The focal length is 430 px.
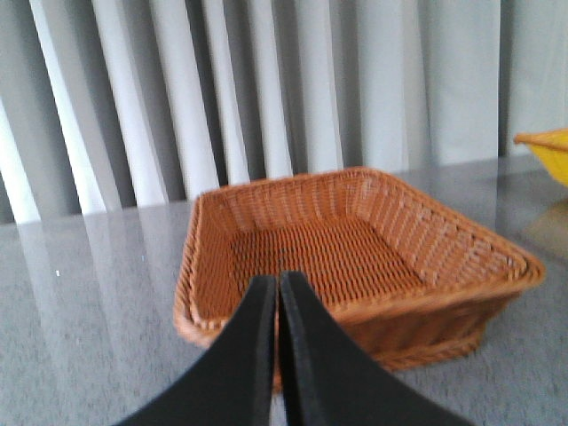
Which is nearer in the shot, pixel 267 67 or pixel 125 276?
pixel 125 276

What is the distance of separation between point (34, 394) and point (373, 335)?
0.800 feet

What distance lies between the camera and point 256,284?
0.108 meters

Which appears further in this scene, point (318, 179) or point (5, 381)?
point (318, 179)

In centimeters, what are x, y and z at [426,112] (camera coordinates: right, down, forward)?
(25.0, -14.2, 76.8)

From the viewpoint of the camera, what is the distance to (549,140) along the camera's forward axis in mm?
585

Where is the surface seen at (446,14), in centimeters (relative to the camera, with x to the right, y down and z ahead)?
(25.6, -28.2, 69.3)

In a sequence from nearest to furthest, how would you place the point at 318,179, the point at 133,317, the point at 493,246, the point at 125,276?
the point at 493,246 < the point at 133,317 < the point at 125,276 < the point at 318,179

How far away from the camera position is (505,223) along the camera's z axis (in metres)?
0.527

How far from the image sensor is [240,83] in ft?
2.357

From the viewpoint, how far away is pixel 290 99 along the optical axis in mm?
749

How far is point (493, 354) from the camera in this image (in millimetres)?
304

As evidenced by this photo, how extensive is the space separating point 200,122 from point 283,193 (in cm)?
24.5

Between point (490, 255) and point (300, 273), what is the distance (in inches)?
10.33

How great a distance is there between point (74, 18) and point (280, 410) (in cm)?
63.2

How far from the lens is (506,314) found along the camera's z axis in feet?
1.143

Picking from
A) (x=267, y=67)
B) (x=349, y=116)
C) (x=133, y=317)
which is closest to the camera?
(x=133, y=317)

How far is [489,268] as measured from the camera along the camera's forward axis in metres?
0.322

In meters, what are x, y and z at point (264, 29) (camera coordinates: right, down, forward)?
(-0.031, -0.255, 0.681)

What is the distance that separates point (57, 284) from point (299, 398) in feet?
1.623

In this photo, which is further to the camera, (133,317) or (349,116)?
(349,116)

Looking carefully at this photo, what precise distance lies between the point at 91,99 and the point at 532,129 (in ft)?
2.424

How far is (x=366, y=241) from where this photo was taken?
1.585 feet
